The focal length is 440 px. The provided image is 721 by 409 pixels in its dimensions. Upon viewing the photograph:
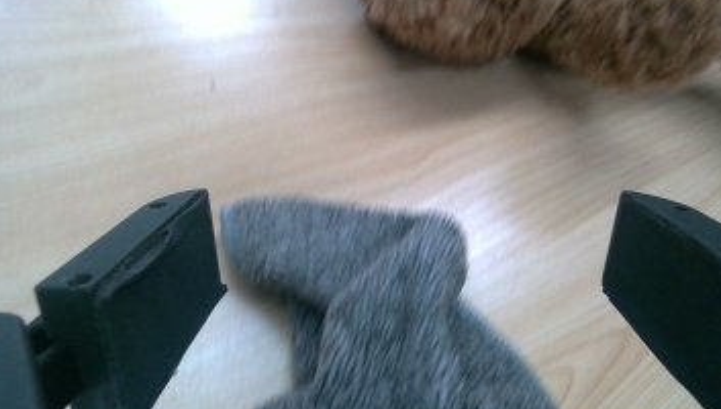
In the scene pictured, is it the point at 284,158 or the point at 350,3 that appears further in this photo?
the point at 350,3

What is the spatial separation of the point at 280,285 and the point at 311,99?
11.8 centimetres

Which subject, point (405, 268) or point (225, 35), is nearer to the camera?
point (405, 268)

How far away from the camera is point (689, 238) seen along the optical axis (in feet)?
0.238

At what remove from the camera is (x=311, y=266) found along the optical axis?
176mm

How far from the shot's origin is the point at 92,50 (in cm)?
24.2

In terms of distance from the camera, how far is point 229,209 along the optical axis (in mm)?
195

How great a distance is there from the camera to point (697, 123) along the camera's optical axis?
31.4 cm

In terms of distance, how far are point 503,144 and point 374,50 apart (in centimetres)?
10.2

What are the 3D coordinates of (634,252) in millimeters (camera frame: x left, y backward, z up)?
(-55, -86, -10)

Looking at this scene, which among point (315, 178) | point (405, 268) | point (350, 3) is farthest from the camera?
point (350, 3)

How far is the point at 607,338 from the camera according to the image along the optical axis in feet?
0.657

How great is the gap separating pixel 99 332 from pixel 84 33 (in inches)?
9.49

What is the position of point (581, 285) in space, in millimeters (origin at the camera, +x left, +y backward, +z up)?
(-111, -215, -40)

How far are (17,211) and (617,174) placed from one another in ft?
1.013

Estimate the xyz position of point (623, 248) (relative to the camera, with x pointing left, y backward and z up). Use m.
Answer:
(-0.055, -0.089, -0.009)

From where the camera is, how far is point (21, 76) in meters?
0.224

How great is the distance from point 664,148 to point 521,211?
13.9 cm

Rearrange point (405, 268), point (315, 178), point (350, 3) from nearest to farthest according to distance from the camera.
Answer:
point (405, 268), point (315, 178), point (350, 3)

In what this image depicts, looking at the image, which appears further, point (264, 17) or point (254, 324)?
point (264, 17)

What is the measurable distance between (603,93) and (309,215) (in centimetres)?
24.6

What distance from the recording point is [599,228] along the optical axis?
0.781ft

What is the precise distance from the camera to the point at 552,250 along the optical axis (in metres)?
0.223
